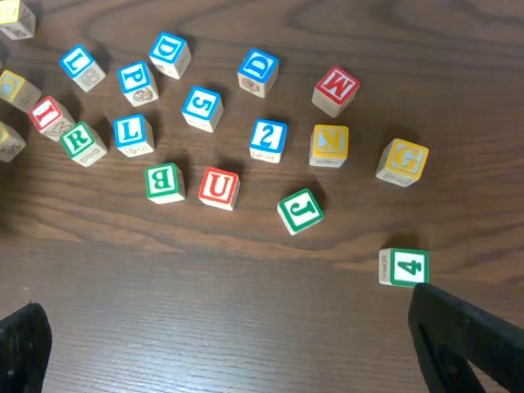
TCP approach offset of the cube near (404,154)	0.223 meters
side shift to align with the cube near (404,154)	0.160 meters right
